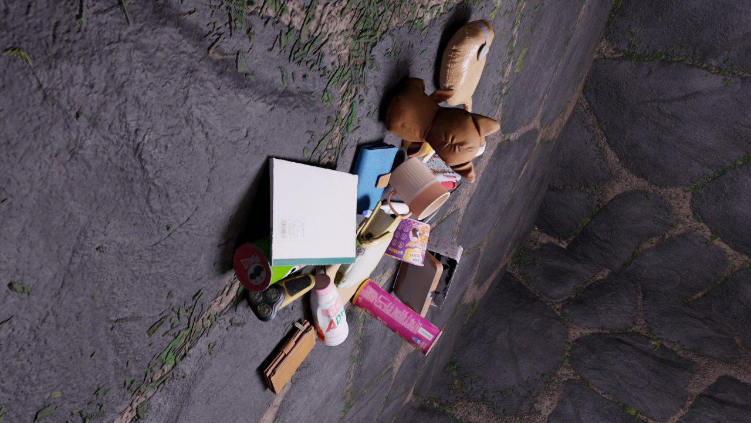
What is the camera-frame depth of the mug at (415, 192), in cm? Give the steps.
Opposite edges: (398, 165), (436, 209)
Actual span parallel to the image plane ≈ 12.0 cm
Span in pixels = √((436 - 398)² + (209 - 165)²) = 58 px
Focal length ≈ 540 px
Depth = focal length · actual span / span in pixels = 540 · 12.0 / 58 = 111.7 cm
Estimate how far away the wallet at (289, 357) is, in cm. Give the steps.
Opposite edges: (312, 325), (269, 389)
Actual span parallel to the image plane ≈ 15.2 cm
Span in pixels = √((312 - 269)² + (389 - 325)²) = 77 px
Depth = focal length · actual span / span in pixels = 540 · 15.2 / 77 = 106.6 cm
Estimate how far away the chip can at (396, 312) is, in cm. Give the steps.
Opposite edges: (358, 288), (435, 343)
Actual span parallel to the image plane ≈ 22.1 cm
Span in pixels = √((435 - 358)² + (343 - 288)²) = 95 px
Depth = focal length · actual span / span in pixels = 540 · 22.1 / 95 = 125.6 cm
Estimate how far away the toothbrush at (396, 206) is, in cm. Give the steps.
Opposite edges: (381, 207), (408, 208)
Actual span parallel to the image plane ≈ 6.1 cm
Span in pixels = √((408 - 381)² + (208 - 207)²) = 27 px
Depth = focal length · actual span / span in pixels = 540 · 6.1 / 27 = 122.0 cm
